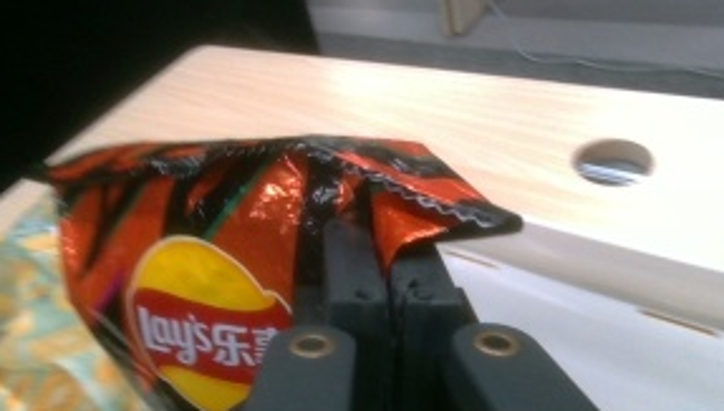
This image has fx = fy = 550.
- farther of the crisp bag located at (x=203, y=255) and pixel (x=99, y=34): pixel (x=99, y=34)
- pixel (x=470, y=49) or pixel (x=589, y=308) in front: pixel (x=589, y=308)
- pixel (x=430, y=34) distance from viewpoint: 180.7 centimeters
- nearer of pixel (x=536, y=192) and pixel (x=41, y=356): pixel (x=41, y=356)
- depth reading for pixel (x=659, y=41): 147.5 centimeters
